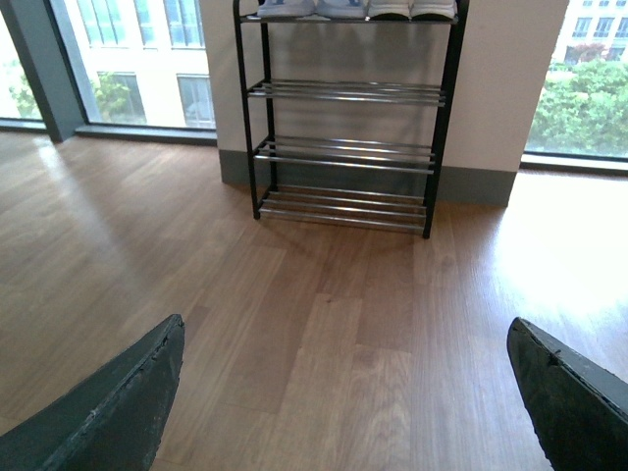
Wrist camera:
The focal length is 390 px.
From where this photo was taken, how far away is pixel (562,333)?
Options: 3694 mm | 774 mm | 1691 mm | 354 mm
774 mm
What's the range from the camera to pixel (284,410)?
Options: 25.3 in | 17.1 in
25.3 in
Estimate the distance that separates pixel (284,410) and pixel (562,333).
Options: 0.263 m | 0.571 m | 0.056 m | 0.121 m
0.571 m
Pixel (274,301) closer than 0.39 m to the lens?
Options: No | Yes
No
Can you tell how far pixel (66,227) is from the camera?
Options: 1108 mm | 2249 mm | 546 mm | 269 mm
1108 mm
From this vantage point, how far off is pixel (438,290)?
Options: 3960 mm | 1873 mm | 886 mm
886 mm
